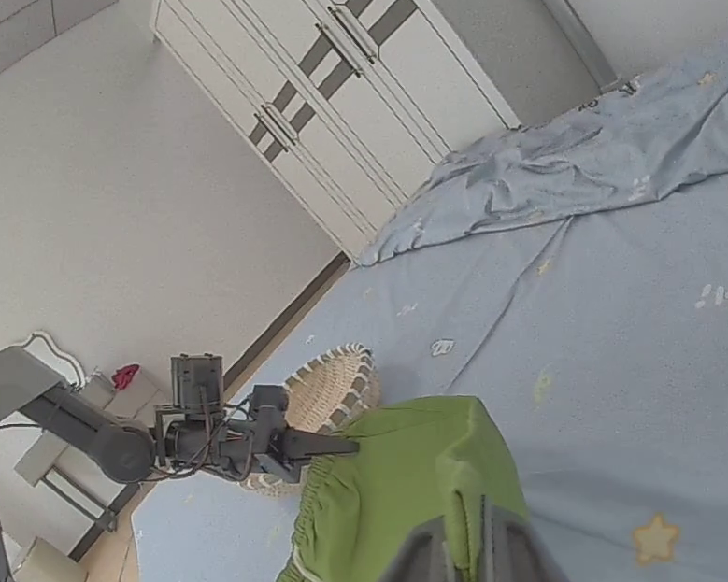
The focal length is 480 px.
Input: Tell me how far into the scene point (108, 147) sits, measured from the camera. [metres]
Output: Point (108, 147) sits 3.30 metres from the camera.
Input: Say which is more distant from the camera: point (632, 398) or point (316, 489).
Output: In terms of distance to the camera, between point (632, 398) and point (316, 489) the larger belongs to point (316, 489).
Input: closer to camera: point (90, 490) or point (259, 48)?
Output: When point (90, 490) and point (259, 48) are compared by distance to the camera, the closer is point (259, 48).
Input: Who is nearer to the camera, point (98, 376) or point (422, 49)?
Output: In this photo, of point (98, 376) and point (422, 49), the one closer to the camera is point (422, 49).
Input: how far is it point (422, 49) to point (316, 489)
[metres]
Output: Straight-line distance, point (422, 49) to point (316, 489): 1.31 metres.
